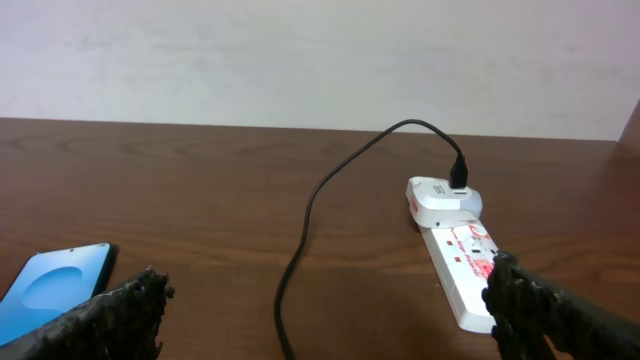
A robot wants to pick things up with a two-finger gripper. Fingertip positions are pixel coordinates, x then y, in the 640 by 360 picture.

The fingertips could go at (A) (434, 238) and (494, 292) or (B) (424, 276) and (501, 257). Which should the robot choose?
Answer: B

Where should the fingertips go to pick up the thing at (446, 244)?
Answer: [[421, 254], [503, 272]]

